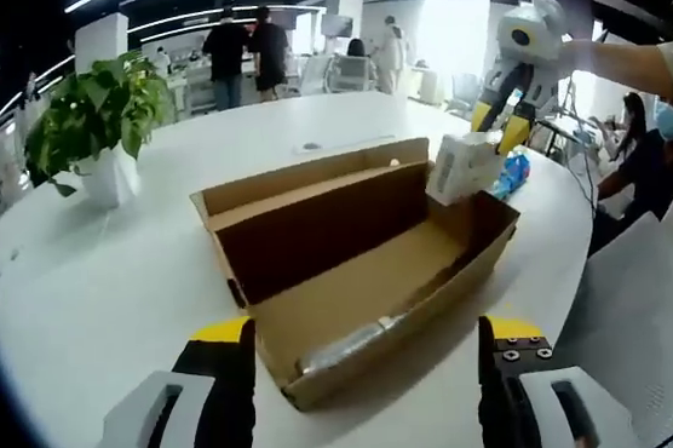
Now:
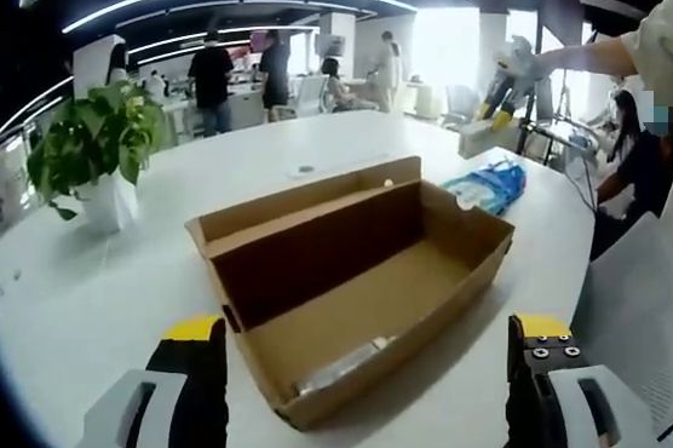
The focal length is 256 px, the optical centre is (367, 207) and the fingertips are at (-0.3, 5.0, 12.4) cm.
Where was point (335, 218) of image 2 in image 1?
[341, 195]
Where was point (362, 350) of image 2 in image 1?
[367, 329]
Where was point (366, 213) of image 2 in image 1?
[371, 192]
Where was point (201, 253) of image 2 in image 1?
[205, 226]
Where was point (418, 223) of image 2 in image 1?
[423, 204]
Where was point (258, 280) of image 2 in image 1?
[263, 255]
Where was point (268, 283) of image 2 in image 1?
[273, 258]
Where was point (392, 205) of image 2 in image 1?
[398, 184]
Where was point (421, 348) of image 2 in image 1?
[426, 328]
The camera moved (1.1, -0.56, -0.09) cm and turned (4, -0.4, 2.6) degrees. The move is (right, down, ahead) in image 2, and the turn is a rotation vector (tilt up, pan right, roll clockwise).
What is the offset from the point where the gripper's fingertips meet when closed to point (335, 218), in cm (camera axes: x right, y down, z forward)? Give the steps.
Match in image 1: (341, 195)
Lens distortion: small
Corrected for the turn = (341, 195) rotated by (-4, 0.4, -2.6) degrees = (343, 214)
Disparity in x = 343 - 335 = 8 px, too small to triangulate
Estimated depth ≈ 28.2 cm
Right of the camera = (x - centre x) × depth / focal length = (335 - 367) × 28.2 / 256 = -3.5 cm
Down from the camera = (y - centre y) × depth / focal length = (218 - 207) × 28.2 / 256 = 1.2 cm
From the fingertips = (right, down, depth) - fingertips = (-3.5, 1.2, 28.2) - (-0.3, 5.0, 12.4) = (-3.2, -3.8, 15.8) cm
Between the fingers? no
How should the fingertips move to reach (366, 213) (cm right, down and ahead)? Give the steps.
Match in image 1: (371, 192)
Lens distortion: small
Corrected for the turn = (371, 192) rotated by (-4, 0.4, -2.6) degrees = (373, 210)
Disparity in x = 373 - 366 = 7 px, too small to triangulate
Estimated depth ≈ 30.9 cm
Right of the camera = (x - centre x) × depth / focal length = (366 - 367) × 30.9 / 256 = -0.1 cm
Down from the camera = (y - centre y) × depth / focal length = (213 - 207) × 30.9 / 256 = 0.7 cm
From the fingertips = (right, down, depth) - fingertips = (-0.1, 0.7, 30.9) - (-0.3, 5.0, 12.4) = (0.2, -4.3, 18.5) cm
Between the fingers? no
